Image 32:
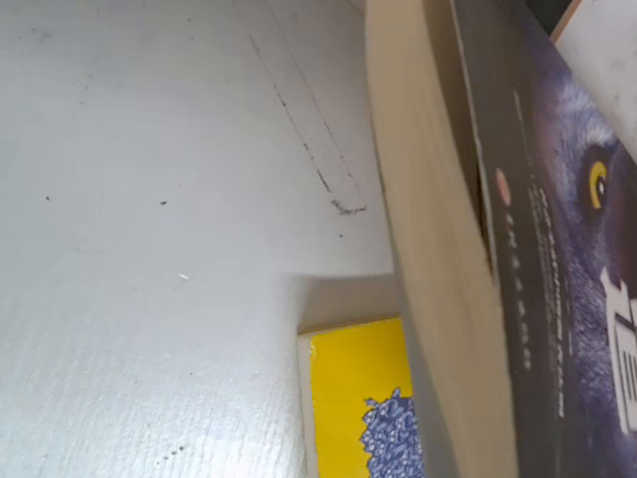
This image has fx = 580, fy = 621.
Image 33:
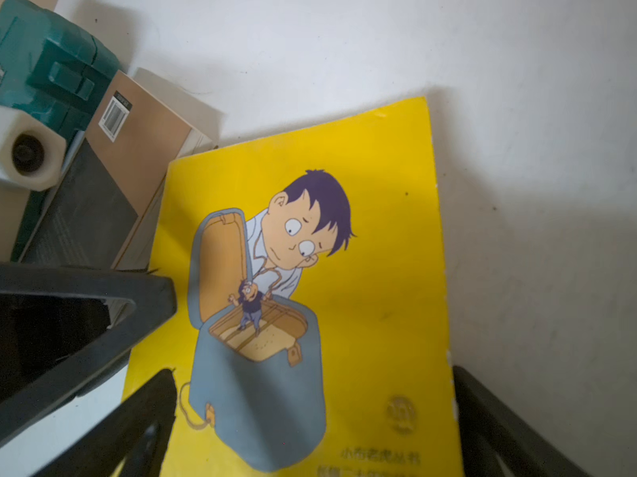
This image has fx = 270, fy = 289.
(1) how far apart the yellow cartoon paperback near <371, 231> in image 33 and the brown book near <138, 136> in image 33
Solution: 17.9 centimeters.
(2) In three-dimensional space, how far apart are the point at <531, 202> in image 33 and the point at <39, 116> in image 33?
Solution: 34.0 centimeters.
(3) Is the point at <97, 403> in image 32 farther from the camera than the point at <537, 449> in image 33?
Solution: Yes.
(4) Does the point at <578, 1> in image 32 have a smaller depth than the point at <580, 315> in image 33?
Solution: No.
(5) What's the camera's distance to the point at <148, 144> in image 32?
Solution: 24.5 centimeters.
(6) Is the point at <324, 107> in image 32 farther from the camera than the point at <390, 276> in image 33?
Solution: Yes.
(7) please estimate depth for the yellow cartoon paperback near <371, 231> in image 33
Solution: 10.1 centimeters.
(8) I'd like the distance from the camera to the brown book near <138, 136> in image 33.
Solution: 18.1 centimeters.
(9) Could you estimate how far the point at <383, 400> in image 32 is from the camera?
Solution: 24.8 centimeters.
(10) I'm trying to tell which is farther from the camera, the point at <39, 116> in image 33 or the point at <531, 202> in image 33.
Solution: The point at <39, 116> in image 33.
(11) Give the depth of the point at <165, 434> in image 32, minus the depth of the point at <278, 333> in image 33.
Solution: 15.4 centimeters.
